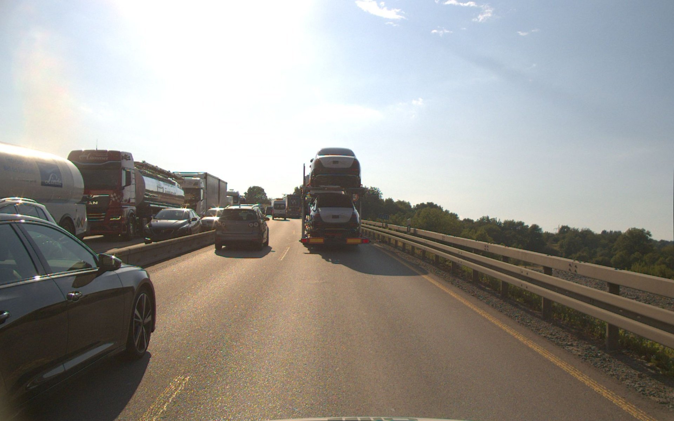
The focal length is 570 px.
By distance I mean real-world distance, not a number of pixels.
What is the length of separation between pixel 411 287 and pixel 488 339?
450 cm

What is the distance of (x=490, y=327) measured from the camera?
7.61 metres

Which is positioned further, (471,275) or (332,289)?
(471,275)

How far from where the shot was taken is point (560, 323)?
7831 millimetres

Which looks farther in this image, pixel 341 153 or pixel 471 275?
pixel 341 153

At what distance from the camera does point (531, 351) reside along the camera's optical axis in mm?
6285

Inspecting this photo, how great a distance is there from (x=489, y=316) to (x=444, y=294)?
6.78 ft

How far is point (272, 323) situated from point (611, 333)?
4.18 metres

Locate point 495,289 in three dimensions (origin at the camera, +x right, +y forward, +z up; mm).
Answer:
(3122, 11529, -1592)

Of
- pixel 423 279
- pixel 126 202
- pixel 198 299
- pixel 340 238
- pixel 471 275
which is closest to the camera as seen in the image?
pixel 198 299

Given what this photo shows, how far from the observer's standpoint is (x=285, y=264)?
15752mm

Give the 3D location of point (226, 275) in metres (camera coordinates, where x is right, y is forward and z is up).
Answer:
(-2.68, 13.06, -1.51)

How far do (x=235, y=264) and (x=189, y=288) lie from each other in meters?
4.75

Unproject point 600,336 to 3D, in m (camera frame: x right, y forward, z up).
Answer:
(3.24, 7.13, -1.56)

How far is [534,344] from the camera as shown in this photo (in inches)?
260

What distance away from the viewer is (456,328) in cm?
741

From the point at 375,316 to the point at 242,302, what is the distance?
2395mm

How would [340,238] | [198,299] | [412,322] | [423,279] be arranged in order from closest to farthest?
[412,322], [198,299], [423,279], [340,238]

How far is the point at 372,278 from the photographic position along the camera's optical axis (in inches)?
504

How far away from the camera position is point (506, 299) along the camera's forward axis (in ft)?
32.7

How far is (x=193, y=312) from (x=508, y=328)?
4.50 m

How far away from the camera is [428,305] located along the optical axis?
30.4 feet
